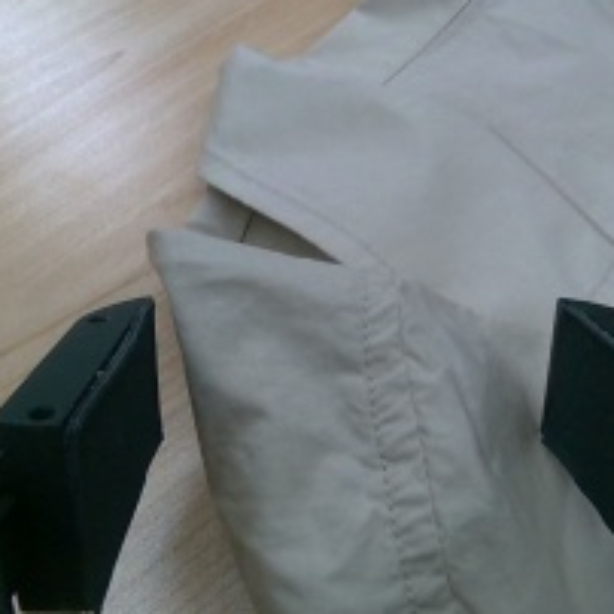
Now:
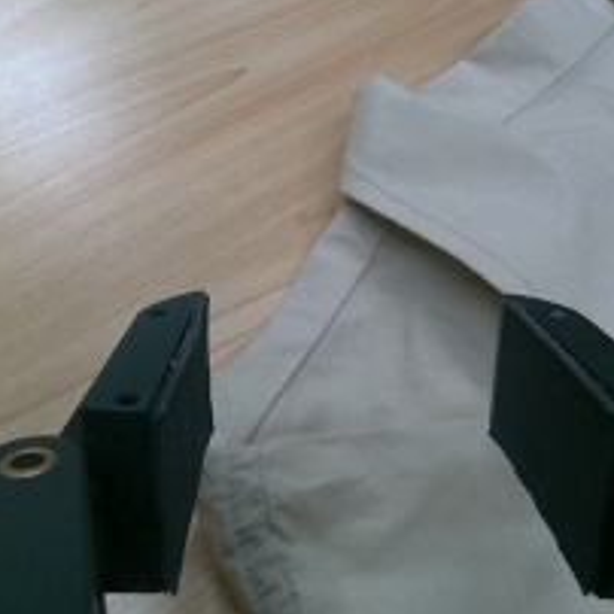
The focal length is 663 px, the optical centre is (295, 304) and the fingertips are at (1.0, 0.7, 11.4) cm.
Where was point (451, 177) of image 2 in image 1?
[303, 144]
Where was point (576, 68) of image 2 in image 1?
[474, 1]
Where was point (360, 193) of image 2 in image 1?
[212, 175]
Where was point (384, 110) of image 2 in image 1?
[240, 83]
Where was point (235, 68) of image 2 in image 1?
[114, 51]
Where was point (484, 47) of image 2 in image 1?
out of view
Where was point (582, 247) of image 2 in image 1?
[436, 202]
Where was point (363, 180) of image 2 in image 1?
[216, 161]
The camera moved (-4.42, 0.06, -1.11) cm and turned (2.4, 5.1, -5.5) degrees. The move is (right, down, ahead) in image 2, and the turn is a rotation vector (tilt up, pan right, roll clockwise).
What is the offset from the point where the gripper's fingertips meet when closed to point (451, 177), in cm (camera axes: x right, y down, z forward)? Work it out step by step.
In image 1: (303, 144)
Lens distortion: small
Corrected for the turn = (303, 144) rotated by (-2.4, -5.1, 5.5) degrees = (258, 171)
Parallax in x = 258 − 451 = -193 px
Pixels from centre = 258 − 295 = -37 px
Depth = (focal length × move right − pixels from centre × move ahead) ÷ parallax = (663 × (-4.42) − (-37) × (-1.11)) ÷ (-193) = (-2930.46 − 41.07) ÷ (-193) = -2971.53 ÷ (-193) = 15.4 cm
Right of the camera = (x − centre x) × depth ÷ focal length = (451 − 295) × 15.4 ÷ 663 = 3.6 cm
Down from the camera = (y − centre y) × depth ÷ focal length = (177 − 304) × 15.4 ÷ 663 = -2.9 cm
From the fingertips = (right, down, depth) − fingertips = (3.6, -2.9, 15.4) − (1.0, 0.7, 11.4) = (2.6, -3.6, 4.0) cm
Is that point where the fingertips would close? no
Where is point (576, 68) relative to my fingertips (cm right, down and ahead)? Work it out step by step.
In image 1: (474, 1)
Lens distortion: small
Corrected for the turn = (474, 1) rotated by (-2.4, -5.1, 5.5) degrees = (435, 55)
Parallax in x = 435 − 576 = -141 px
Pixels from centre = 435 − 295 = 140 px
Depth = (focal length × move right − pixels from centre × move ahead) ÷ parallax = (663 × (-4.42) − 140 × (-1.11)) ÷ (-141) = (-2930.46 − (-155.4)) ÷ (-141) = -2775.06 ÷ (-141) = 19.7 cm
Right of the camera = (x − centre x) × depth ÷ focal length = (576 − 295) × 19.7 ÷ 663 = 8.3 cm
Down from the camera = (y − centre y) × depth ÷ focal length = (68 − 304) × 19.7 ÷ 663 = -7.0 cm
From the fingertips = (right, down, depth) − fingertips = (8.3, -7.0, 19.7) − (1.0, 0.7, 11.4) = (7.3, -7.7, 8.3) cm
Is that point where the fingertips would close? no
